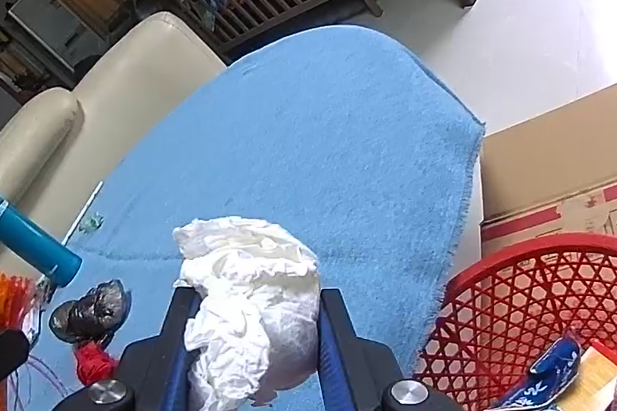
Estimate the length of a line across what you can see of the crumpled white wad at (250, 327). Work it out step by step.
Actual size: about 2.9 cm
Edge pixels: (184, 331), (317, 324)
Size in the image = sqrt((317 - 184)^2 + (331 - 324)^2) = 133 px
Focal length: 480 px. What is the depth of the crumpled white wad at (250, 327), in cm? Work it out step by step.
Depth = focal length * actual size / size in the image = 480 * 2.9 / 133 = 10.5 cm
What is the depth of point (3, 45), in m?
4.440
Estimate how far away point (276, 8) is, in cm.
247.3
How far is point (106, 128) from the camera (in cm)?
109.6
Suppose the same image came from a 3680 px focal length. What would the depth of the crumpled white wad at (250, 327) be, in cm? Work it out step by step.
Depth = focal length * actual size / size in the image = 3680 * 2.9 / 133 = 80.2 cm
